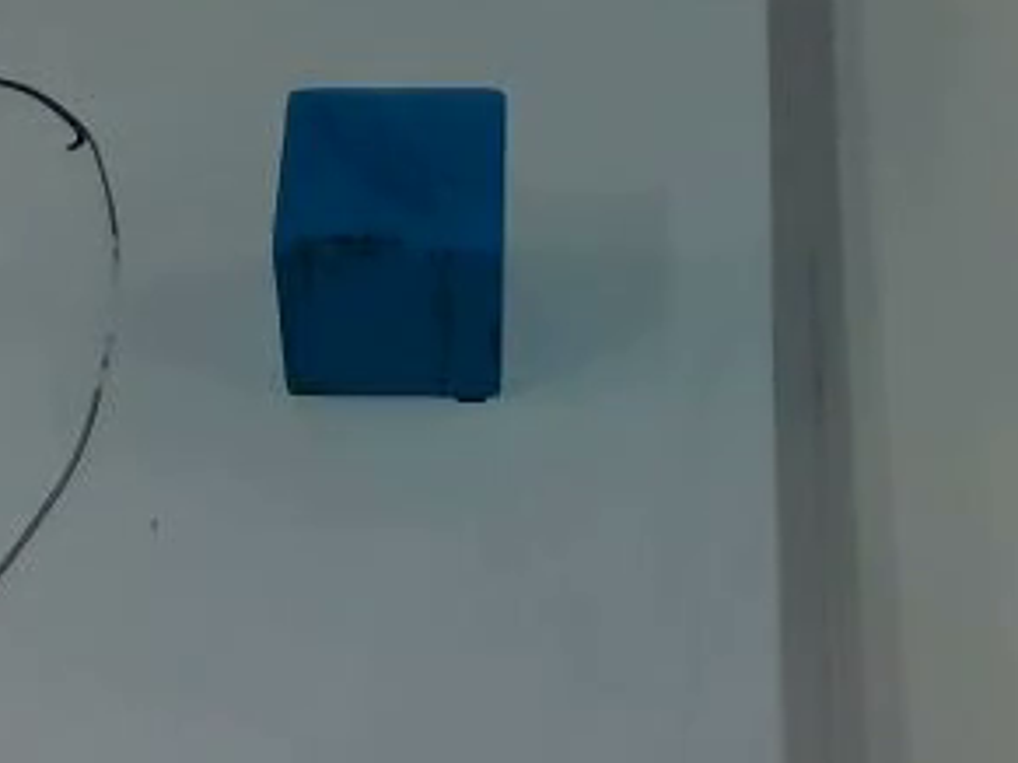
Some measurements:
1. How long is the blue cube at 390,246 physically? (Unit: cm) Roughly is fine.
The estimated length of the blue cube at 390,246 is 7 cm.
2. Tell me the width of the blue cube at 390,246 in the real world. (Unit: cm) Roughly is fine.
A gripper closing on the blue cube at 390,246 needs an opening of about 5 cm.
